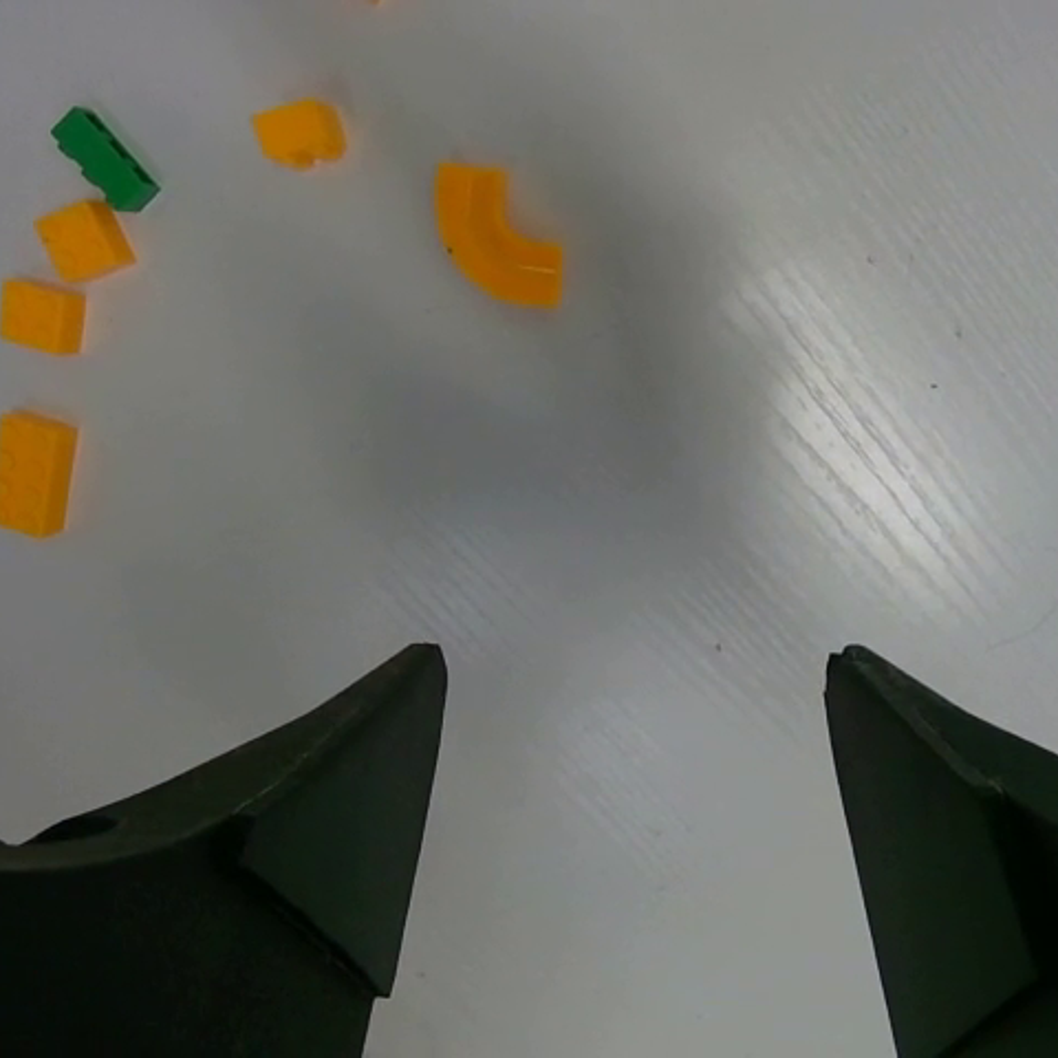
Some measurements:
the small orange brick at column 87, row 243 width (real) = 18 millimetres.
